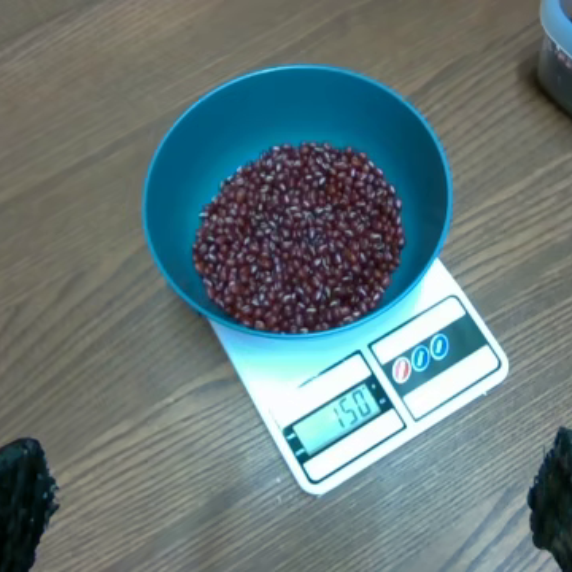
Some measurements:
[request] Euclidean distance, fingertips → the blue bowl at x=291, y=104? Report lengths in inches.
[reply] about 11 inches
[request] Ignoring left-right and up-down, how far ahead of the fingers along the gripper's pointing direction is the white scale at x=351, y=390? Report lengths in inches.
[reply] about 7 inches
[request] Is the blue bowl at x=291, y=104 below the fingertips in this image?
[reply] no
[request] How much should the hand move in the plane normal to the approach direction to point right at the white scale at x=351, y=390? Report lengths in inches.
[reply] right: 1 inch, down: 5 inches
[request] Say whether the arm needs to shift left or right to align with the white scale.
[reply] right
